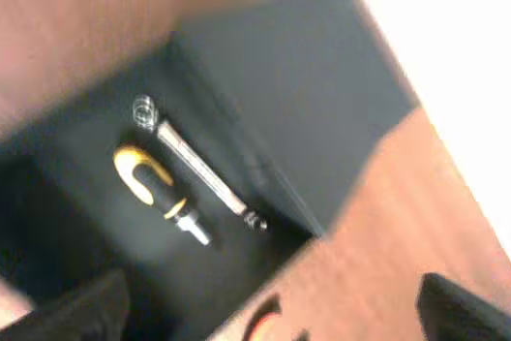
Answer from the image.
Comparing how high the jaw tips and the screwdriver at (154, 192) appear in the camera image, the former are lower.
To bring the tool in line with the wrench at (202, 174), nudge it left.
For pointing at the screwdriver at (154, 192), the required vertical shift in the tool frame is down.
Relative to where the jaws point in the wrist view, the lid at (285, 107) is 9 mm up.
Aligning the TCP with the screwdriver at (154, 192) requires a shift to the left.
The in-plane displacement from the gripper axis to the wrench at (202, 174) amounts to 67 mm left and 53 mm down.
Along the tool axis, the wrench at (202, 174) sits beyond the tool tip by 197 mm.
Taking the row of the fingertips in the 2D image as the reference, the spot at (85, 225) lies above it.
